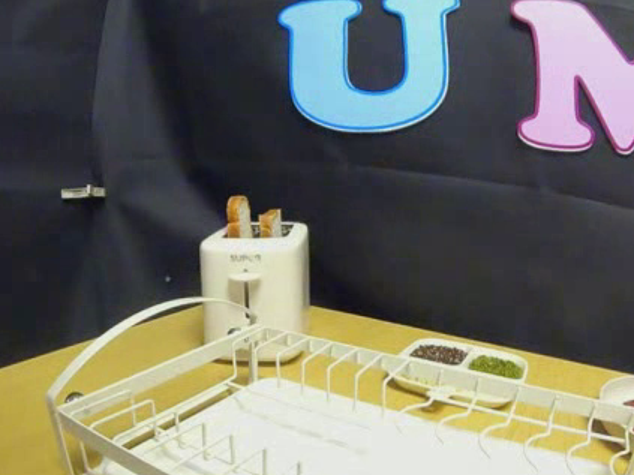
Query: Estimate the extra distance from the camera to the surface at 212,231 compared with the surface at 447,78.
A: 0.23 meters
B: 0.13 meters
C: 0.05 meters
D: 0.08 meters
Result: A
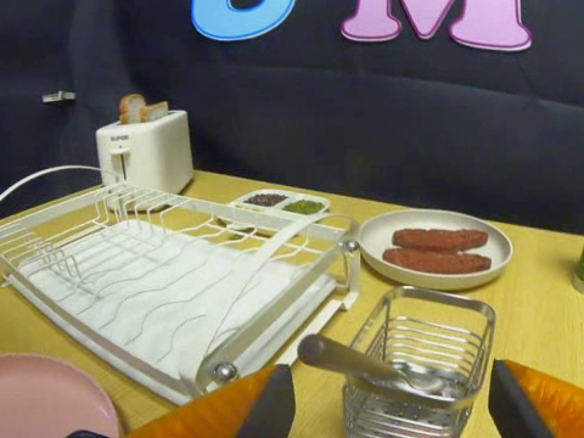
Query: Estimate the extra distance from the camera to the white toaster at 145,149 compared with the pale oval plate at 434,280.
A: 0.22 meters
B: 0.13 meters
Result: A
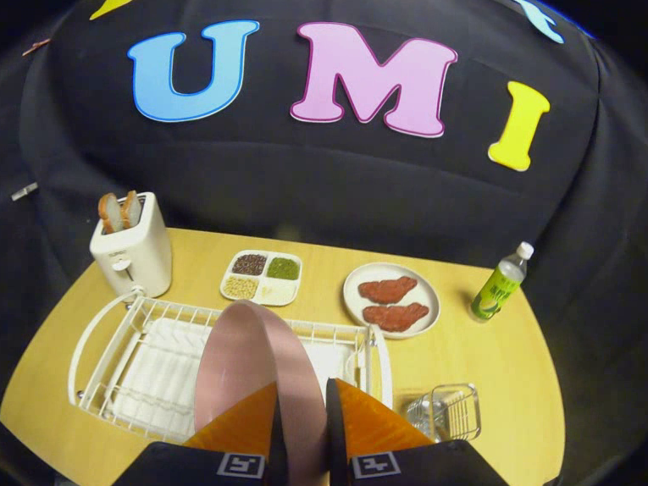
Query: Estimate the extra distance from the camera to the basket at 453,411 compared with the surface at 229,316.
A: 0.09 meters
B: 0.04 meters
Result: A
